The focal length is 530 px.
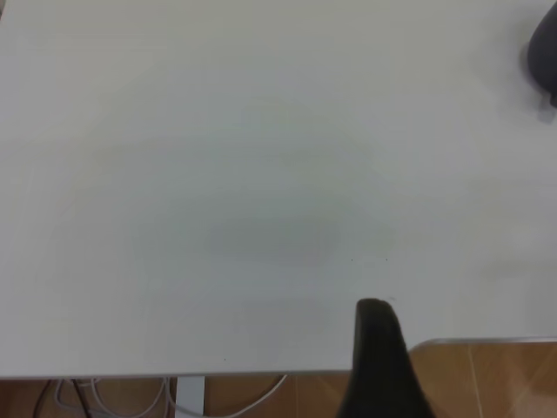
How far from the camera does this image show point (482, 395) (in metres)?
1.347

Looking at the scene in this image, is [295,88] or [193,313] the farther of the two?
[295,88]

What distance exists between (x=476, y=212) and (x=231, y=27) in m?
0.340

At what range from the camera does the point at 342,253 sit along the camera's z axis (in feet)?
1.633

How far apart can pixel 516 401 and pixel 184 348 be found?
3.795 feet

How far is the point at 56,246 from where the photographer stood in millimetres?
501

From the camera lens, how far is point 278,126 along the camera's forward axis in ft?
1.830

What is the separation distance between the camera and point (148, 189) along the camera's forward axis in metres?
0.526

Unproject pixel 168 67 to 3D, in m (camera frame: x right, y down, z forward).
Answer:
(-0.128, -0.163, 0.590)

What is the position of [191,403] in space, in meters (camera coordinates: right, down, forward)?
(-0.226, 0.460, 1.311)

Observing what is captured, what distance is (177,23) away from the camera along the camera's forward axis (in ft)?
2.026

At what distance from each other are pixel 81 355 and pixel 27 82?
0.309 metres

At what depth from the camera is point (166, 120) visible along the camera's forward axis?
1.840 ft

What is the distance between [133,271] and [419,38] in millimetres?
402

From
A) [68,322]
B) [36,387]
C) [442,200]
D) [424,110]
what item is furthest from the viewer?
[36,387]

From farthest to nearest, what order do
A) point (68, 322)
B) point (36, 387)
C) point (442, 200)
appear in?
point (36, 387), point (442, 200), point (68, 322)

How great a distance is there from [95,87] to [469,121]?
1.309 ft

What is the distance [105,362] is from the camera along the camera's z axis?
456 mm

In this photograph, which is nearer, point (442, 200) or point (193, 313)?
point (193, 313)

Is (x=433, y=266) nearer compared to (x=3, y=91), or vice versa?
(x=433, y=266)

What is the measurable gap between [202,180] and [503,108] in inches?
12.76

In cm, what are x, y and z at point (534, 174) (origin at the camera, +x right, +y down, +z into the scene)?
(24.8, -4.0, 53.3)

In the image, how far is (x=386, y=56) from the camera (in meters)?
0.597
